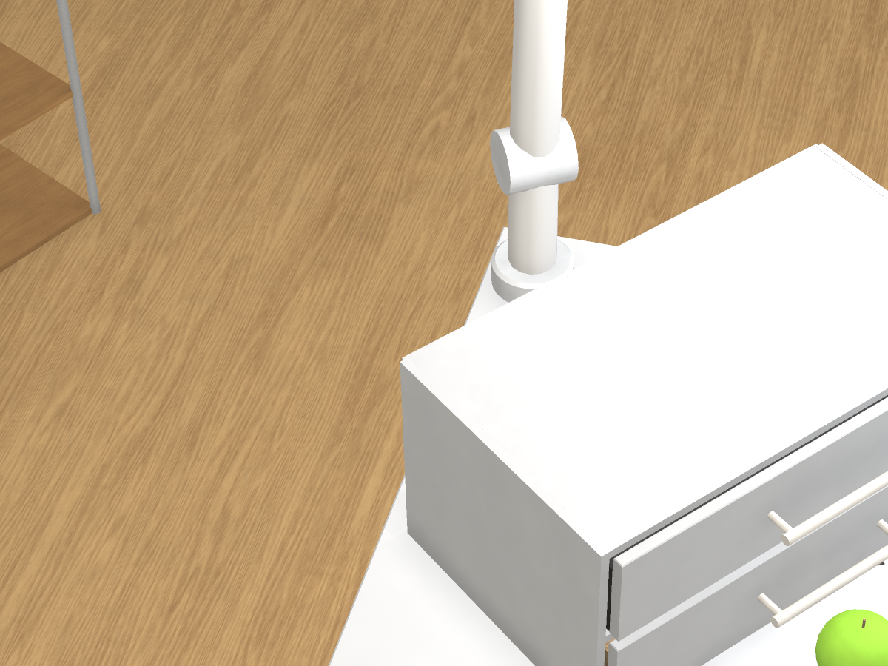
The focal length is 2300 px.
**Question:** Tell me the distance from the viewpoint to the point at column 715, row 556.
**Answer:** 1.99 m

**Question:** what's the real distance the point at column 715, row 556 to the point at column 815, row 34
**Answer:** 2.24 m

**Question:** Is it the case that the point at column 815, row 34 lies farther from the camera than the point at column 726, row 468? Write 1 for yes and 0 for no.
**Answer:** 1

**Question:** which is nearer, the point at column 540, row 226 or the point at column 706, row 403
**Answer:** The point at column 706, row 403

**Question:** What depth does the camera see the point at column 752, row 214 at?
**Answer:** 2.20 m

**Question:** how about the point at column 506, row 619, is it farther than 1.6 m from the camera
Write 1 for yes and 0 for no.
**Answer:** 1

